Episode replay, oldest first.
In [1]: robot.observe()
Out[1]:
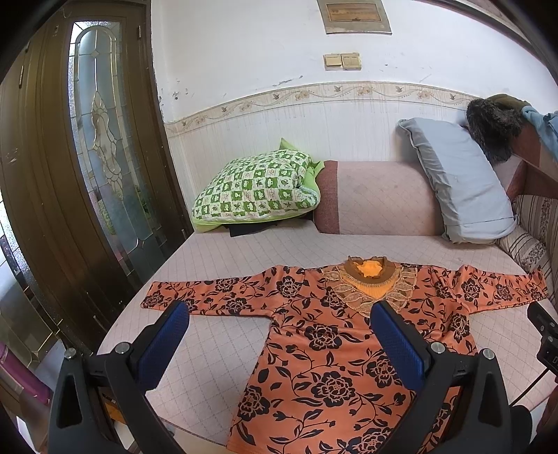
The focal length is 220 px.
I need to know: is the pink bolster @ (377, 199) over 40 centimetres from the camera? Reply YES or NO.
YES
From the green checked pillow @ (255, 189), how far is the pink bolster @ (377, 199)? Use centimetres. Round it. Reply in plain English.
44 centimetres or so.
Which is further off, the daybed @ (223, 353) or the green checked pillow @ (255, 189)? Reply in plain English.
The farther one is the green checked pillow.
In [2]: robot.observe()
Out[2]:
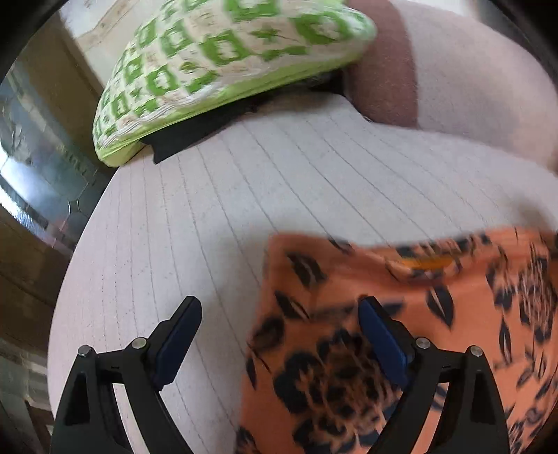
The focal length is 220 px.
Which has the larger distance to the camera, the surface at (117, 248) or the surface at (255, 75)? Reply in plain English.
The surface at (117, 248) is further away.
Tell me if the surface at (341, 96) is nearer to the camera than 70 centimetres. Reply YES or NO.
YES
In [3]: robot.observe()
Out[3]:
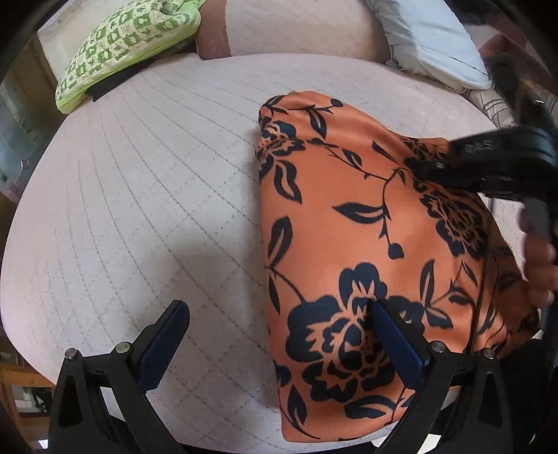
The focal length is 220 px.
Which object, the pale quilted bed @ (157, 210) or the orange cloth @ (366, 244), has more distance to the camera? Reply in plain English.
The pale quilted bed, it's more distant.
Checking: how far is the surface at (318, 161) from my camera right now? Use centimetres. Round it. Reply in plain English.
Approximately 14 centimetres.
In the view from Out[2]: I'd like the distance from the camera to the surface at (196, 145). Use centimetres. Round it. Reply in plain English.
Estimated at 30 centimetres.
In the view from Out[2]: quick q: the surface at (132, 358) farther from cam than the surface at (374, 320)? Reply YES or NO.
NO
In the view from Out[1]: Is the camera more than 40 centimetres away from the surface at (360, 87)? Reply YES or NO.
YES
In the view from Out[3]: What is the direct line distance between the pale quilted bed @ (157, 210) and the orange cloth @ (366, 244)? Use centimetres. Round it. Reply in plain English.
Looks like 19 centimetres.
